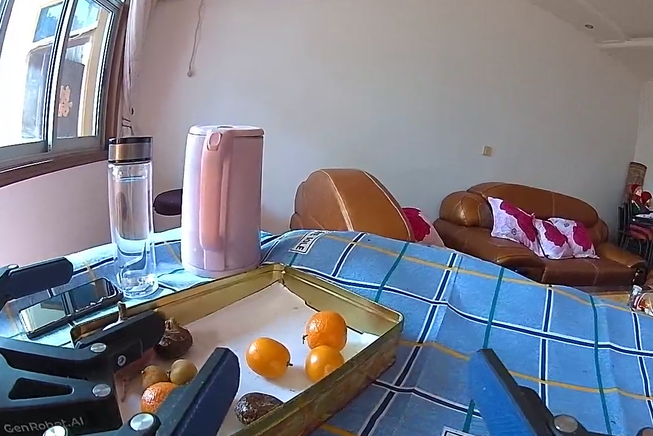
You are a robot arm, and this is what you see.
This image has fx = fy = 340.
One of the small oranges is roughly 3.9 cm across.
Relative to the camera, the small oranges sit at a depth of 28.0 cm.
